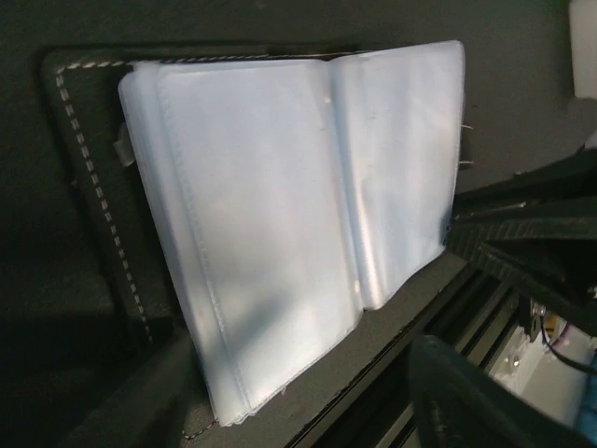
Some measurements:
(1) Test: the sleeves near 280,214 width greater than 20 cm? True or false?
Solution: False
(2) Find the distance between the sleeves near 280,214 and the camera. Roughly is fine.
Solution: Around 0.11 m.
